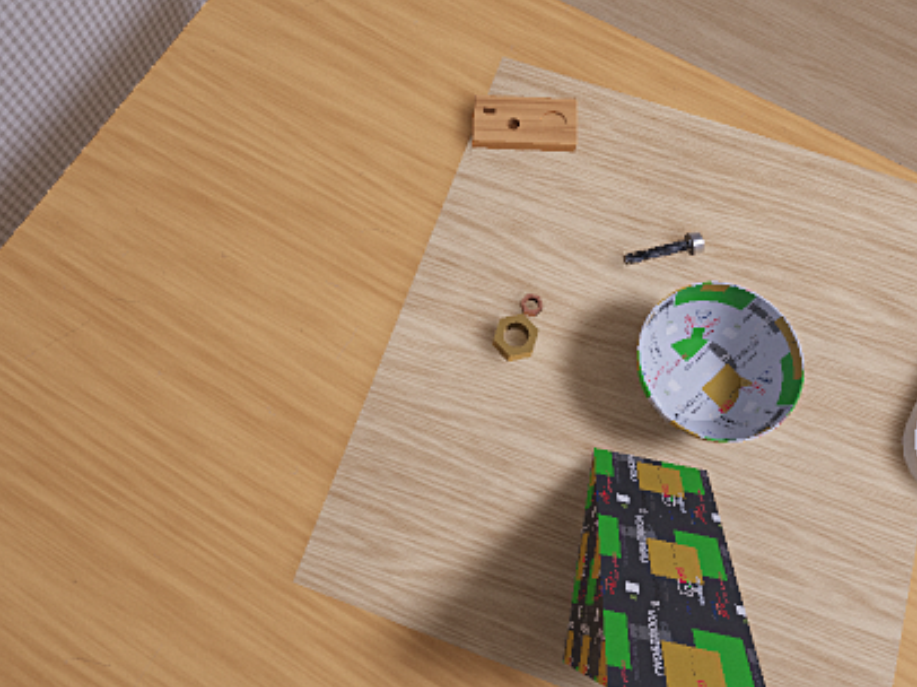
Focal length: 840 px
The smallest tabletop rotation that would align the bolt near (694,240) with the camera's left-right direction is 15 degrees.
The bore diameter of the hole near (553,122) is 2 centimetres.
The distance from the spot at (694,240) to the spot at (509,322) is 13 centimetres.
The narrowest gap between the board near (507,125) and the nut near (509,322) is 12 centimetres.
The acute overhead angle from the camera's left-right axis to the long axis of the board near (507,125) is 2 degrees.
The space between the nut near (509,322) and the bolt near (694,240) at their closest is 8 centimetres.
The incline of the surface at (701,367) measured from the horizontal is 0 degrees.
